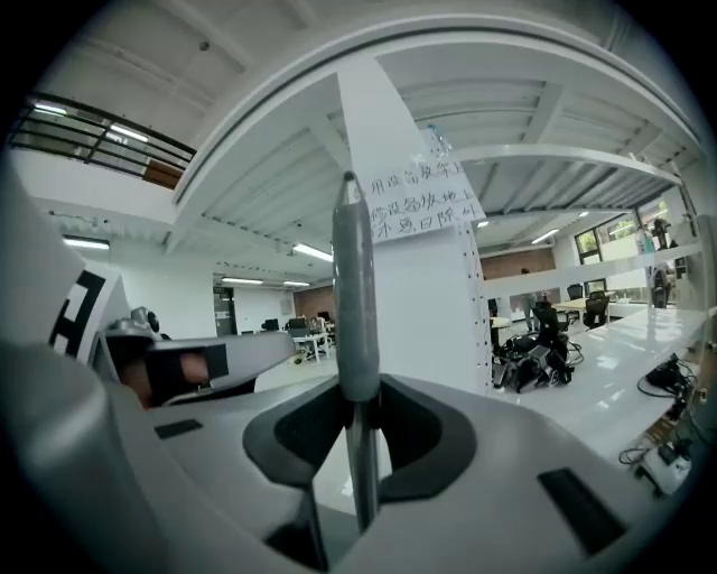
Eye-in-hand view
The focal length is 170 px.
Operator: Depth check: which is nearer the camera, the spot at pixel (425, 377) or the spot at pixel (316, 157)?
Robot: The spot at pixel (425, 377).
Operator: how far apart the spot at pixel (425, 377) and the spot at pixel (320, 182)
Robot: Approximately 202.8cm.
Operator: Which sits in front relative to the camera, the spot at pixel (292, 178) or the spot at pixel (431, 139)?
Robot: The spot at pixel (431, 139).
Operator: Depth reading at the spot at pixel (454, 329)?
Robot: Approximately 32.3cm.
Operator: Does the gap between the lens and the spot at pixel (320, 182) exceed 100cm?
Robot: Yes.
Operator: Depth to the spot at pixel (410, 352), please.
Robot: Approximately 35.3cm.
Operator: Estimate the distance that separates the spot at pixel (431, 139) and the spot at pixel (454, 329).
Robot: Approximately 58.4cm.
